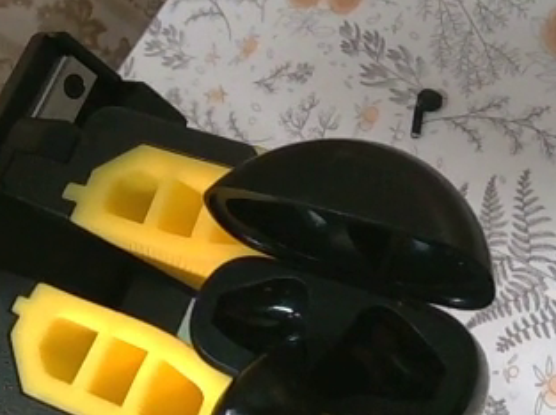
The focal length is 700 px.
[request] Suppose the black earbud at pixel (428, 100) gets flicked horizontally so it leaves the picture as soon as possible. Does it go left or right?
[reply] right
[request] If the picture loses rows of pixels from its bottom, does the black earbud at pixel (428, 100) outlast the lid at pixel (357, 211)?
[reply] yes
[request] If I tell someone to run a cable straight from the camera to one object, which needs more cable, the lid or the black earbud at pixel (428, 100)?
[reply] the black earbud
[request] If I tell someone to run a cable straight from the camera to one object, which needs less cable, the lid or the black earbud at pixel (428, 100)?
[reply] the lid
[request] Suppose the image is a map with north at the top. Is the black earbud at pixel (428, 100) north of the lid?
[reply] yes
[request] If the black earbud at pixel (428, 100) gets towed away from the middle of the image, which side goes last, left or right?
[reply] left
